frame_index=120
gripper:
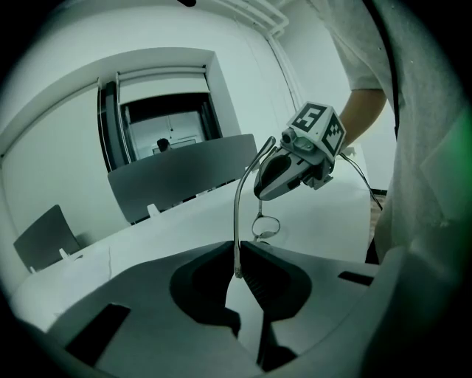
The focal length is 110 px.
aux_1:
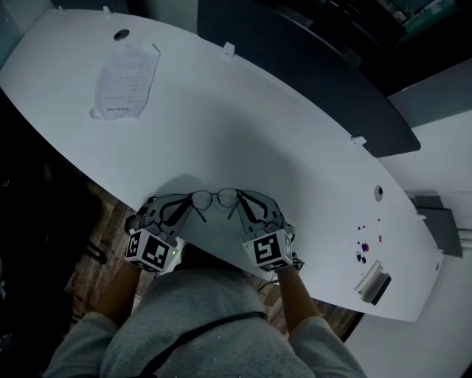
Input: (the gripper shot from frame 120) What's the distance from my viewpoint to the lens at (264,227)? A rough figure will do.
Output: Looks like 23 cm.
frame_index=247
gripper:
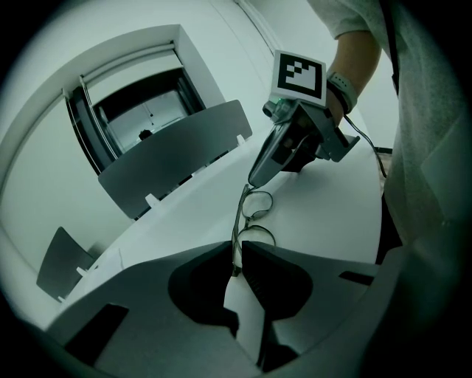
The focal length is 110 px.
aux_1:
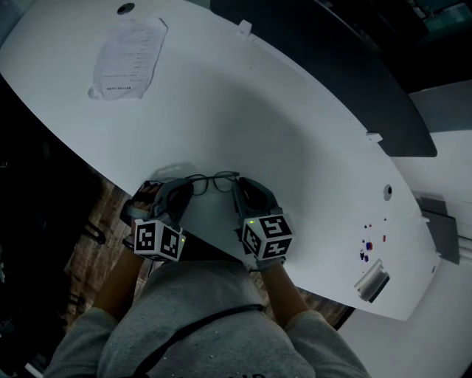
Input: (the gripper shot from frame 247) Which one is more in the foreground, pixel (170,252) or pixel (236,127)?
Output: Pixel (170,252) is closest.
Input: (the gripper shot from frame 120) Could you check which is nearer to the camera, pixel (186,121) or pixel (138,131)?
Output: Closer: pixel (138,131)
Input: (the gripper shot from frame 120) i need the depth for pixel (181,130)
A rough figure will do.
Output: The camera is 101 cm from pixel (181,130).
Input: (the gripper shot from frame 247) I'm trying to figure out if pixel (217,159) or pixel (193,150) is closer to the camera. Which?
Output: Looks like pixel (193,150).
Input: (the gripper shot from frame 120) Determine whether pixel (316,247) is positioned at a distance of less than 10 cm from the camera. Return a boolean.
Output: False
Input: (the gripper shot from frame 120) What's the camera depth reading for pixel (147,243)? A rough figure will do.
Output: Roughly 26 cm from the viewpoint.
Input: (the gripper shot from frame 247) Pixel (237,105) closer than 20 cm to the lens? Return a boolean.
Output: False
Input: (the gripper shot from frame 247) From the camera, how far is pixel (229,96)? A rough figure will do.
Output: Estimated at 63 cm.
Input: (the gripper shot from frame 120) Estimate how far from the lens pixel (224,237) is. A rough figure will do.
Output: The camera is 24 cm from pixel (224,237).
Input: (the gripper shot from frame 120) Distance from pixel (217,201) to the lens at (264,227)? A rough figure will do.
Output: 25 cm
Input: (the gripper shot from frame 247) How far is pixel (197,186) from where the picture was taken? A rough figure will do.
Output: The depth is 40 cm.
